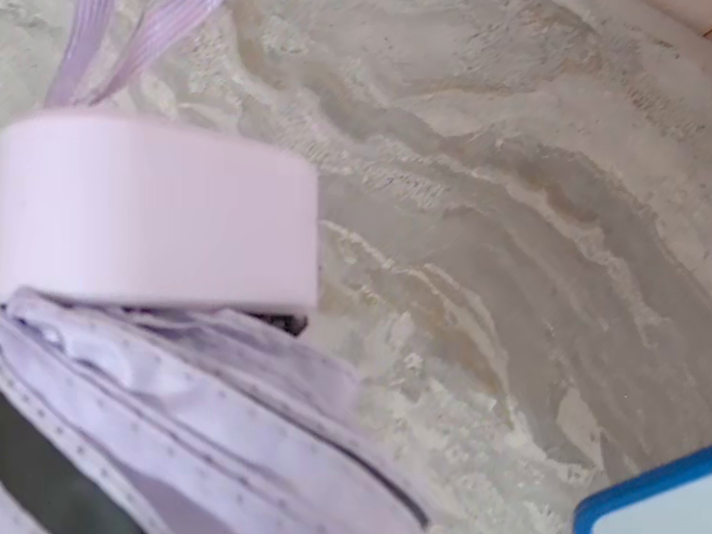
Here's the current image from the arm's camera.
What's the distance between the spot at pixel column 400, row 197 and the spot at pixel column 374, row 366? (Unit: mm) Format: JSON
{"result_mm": 82}

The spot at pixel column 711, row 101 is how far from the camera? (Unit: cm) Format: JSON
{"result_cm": 47.3}

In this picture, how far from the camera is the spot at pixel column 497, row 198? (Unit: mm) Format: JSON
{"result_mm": 396}

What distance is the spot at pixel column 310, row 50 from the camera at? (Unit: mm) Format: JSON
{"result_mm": 372}

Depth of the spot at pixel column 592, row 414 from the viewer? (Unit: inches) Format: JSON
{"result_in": 15.2}

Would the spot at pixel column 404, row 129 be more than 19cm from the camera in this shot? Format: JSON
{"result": true}

